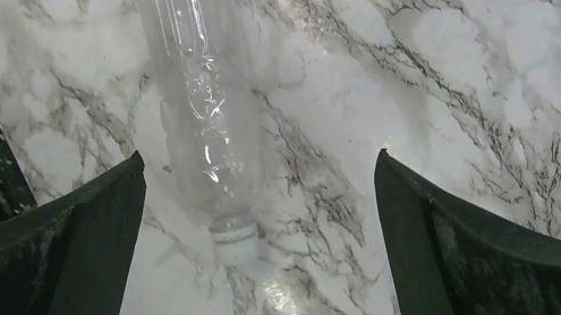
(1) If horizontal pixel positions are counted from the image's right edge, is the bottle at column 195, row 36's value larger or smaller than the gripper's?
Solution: larger
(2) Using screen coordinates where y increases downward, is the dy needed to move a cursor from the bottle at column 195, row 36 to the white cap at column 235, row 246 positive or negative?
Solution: positive
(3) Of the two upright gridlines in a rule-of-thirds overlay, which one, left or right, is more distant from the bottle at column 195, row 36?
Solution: right
